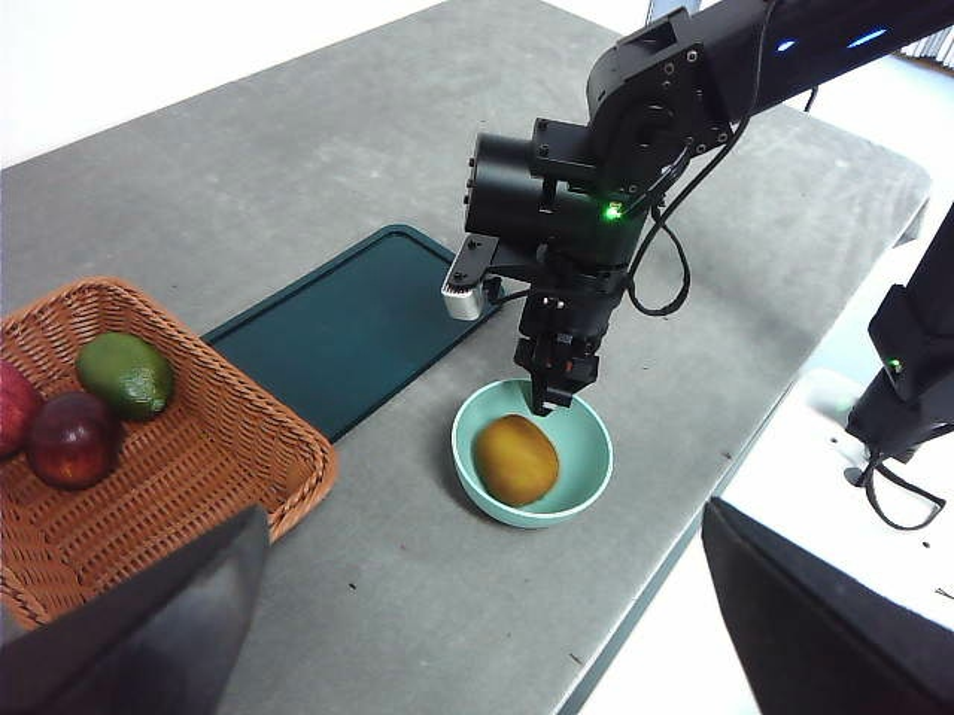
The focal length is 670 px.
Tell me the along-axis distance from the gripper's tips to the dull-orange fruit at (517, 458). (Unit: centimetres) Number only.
33.9

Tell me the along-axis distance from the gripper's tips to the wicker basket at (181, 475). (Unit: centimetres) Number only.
33.8

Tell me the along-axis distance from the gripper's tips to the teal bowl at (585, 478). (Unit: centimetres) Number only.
34.0

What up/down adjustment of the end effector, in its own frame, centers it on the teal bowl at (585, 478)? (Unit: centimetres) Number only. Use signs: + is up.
-19.2

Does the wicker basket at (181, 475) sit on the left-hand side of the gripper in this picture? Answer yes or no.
Yes

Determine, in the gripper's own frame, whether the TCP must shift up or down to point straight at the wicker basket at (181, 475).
down

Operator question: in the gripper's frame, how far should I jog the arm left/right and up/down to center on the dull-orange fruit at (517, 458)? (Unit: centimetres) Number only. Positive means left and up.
[-2.1, -17.4]

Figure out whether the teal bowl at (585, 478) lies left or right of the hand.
right

